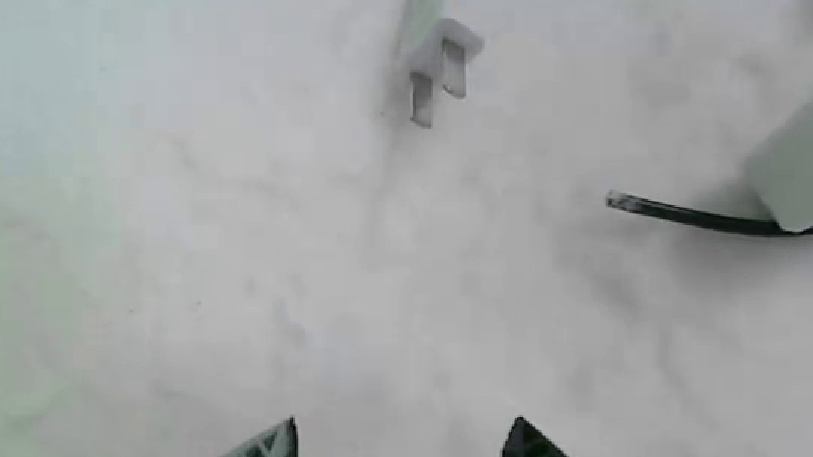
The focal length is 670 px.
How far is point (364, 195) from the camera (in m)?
0.169
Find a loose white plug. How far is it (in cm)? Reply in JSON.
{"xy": [436, 53], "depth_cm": 16.3}
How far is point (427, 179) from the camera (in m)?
0.167
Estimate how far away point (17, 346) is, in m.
0.180
